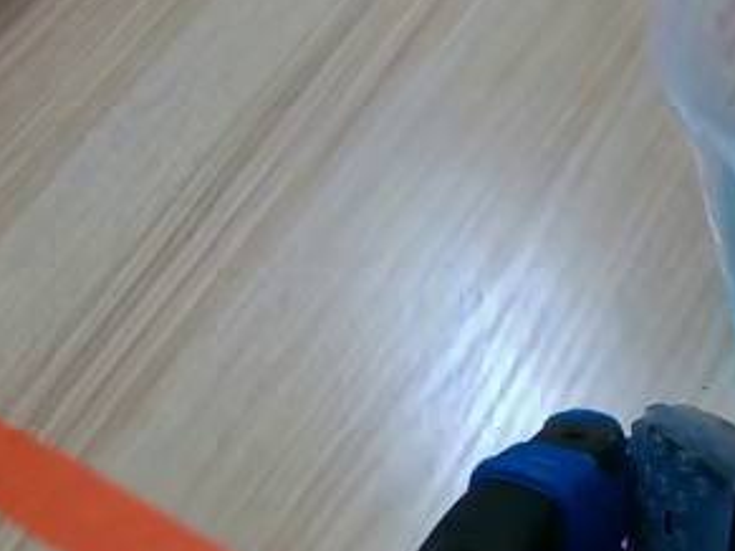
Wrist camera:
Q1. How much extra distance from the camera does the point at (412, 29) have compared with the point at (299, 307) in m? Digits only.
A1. 0.051

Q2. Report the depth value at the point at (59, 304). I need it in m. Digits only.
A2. 0.298

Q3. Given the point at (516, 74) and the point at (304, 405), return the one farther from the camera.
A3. point at (516, 74)

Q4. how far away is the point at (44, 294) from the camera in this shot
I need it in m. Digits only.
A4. 0.303

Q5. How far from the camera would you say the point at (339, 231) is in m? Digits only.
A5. 0.277

